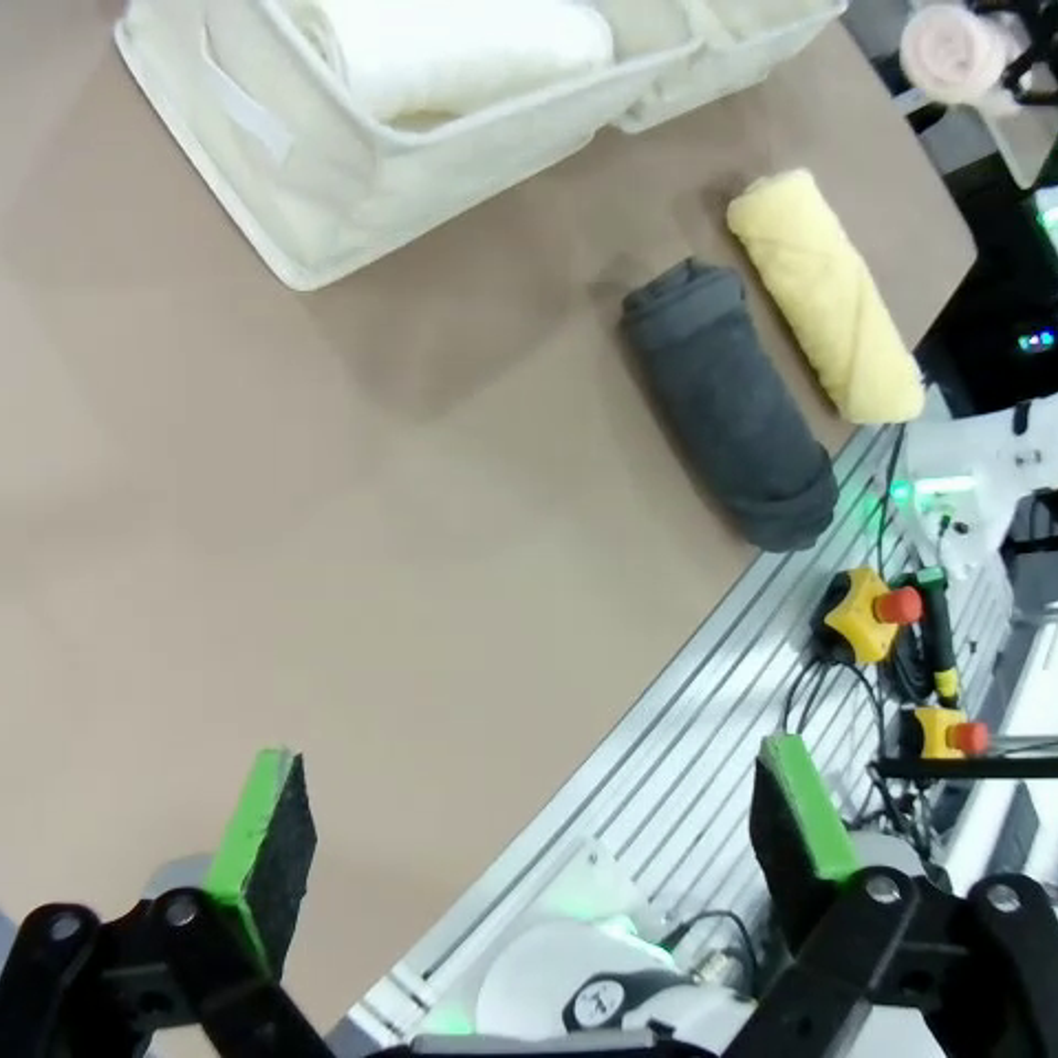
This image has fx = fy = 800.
- How wide should I open the fingers to get around the dark grey towel seen at (719, 386) (mm)? Roughly is fine. Spell it out.
- seventy-seven millimetres
- What is the Euclidean distance between the yellow towel seen at (812, 270) and the roll seen at (419, 56) (mm)? Roughly is fine. Spell it out.
- three hundred forty-four millimetres
- Where along the depth axis is the yellow towel seen at (812, 270), counting from the camera (mm)? Roughly is fine. Spell it out.
- five hundred seventy-six millimetres
